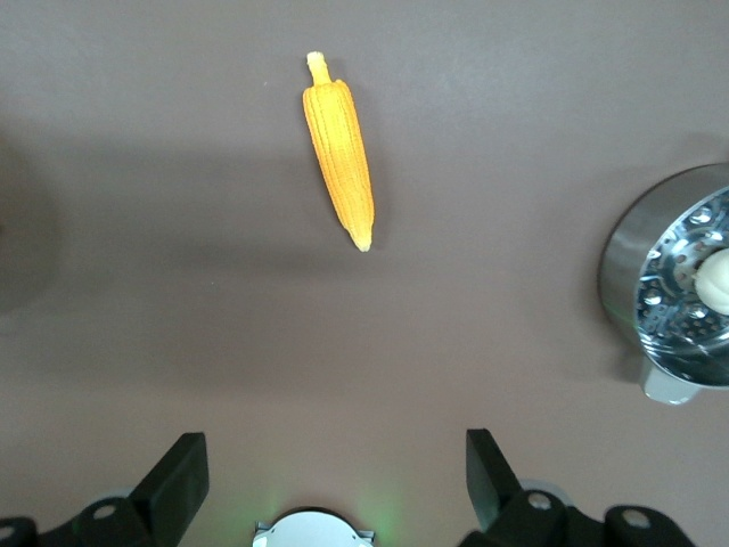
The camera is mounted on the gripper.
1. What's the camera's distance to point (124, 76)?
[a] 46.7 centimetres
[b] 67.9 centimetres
[a]
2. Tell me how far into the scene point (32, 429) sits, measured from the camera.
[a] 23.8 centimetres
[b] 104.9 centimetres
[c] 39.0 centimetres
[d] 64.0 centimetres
[d]
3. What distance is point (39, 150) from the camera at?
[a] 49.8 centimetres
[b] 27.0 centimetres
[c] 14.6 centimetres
[a]
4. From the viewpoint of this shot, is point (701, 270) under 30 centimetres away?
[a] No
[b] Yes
[a]
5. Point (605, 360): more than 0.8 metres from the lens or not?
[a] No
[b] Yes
[a]
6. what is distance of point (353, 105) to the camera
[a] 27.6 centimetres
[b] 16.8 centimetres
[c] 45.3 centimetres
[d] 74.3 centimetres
[c]
